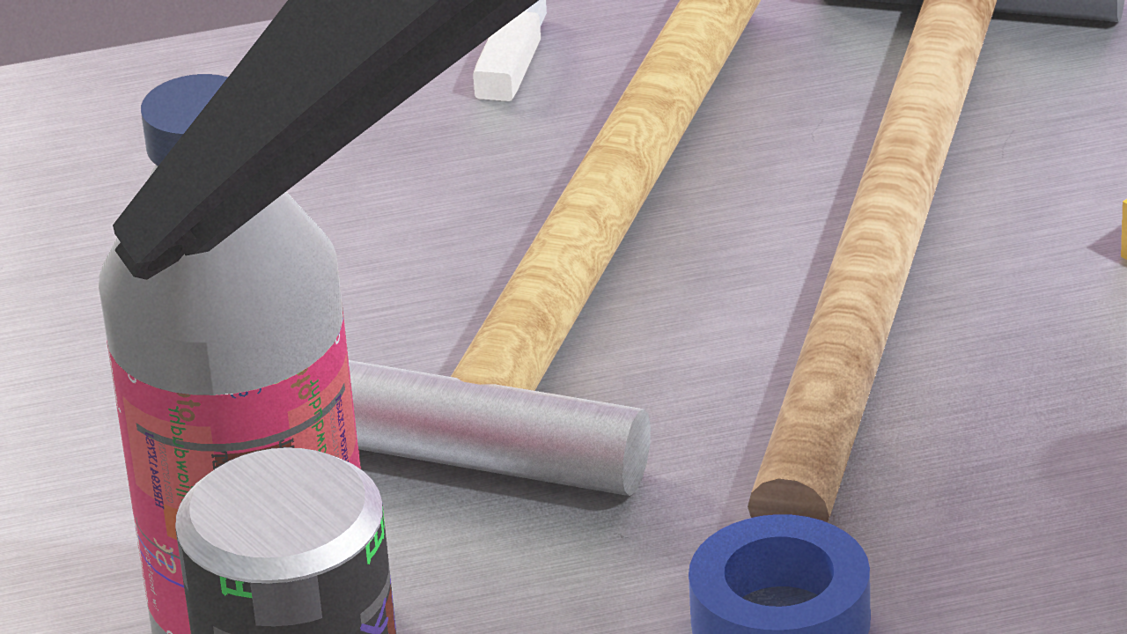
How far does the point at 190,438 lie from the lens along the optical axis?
3.648 ft

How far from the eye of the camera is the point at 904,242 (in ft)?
4.256

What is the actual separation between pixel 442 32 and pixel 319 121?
2.9 centimetres

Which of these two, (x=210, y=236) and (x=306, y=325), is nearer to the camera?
(x=210, y=236)

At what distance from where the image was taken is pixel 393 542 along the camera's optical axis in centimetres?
121.9

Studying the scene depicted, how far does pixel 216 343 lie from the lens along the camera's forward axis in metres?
1.092

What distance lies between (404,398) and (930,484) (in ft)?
0.537

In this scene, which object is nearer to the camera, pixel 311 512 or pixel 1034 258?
pixel 311 512

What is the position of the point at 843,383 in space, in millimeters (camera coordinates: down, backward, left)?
(20, -1232, -86)

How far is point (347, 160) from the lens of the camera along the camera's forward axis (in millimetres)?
1392

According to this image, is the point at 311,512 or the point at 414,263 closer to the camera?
the point at 311,512

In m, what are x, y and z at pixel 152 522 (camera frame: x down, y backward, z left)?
(0.059, -1.142, 0.117)

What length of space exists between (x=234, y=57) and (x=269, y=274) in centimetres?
36.9

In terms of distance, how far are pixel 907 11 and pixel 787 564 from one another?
32.7cm

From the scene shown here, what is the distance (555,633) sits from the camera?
46.46 inches

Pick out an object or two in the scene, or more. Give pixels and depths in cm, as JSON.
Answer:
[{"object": "hammer", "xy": [552, 295], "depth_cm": 127.9}]

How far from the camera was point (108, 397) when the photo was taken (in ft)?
4.225

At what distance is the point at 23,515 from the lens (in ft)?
4.069
